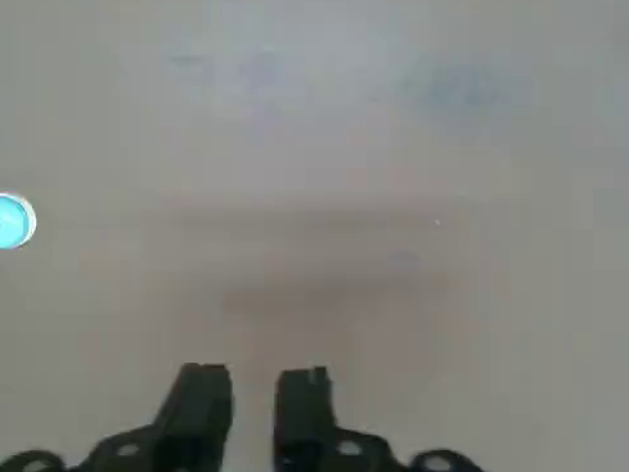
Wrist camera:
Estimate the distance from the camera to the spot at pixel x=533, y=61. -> about 54.4 centimeters
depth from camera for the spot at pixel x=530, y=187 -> about 57.5 centimeters
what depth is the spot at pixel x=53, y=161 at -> about 53.6 centimeters
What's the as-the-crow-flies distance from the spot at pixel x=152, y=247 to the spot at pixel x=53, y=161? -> about 14.4 centimeters
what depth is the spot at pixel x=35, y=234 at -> about 55.4 centimeters
